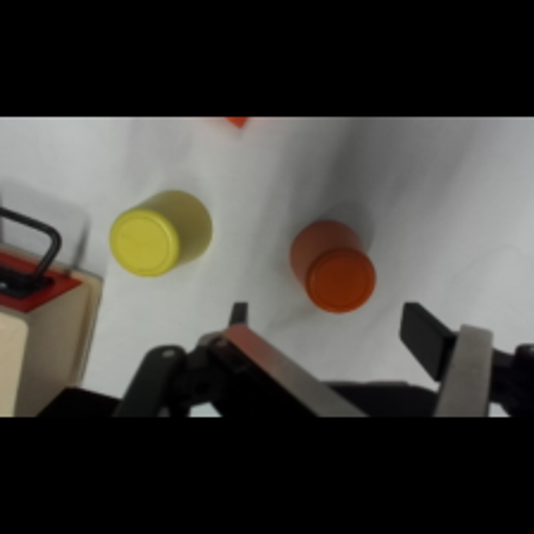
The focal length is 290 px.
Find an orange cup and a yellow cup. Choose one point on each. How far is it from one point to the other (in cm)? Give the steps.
Orange cup: pixel (334, 270), depth ≈ 22.7 cm
Yellow cup: pixel (170, 230), depth ≈ 22.9 cm
Gap in the image plane ≈ 13.4 cm
Depth gap = 22.9 − 22.7 = 0.2 cm
Straight-line distance = √(gap in the image plane² + depth gap²) = √(13.4² + 0.2²) = 13.4 cm
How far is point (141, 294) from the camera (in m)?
0.332
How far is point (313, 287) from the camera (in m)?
0.230
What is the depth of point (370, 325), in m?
0.333
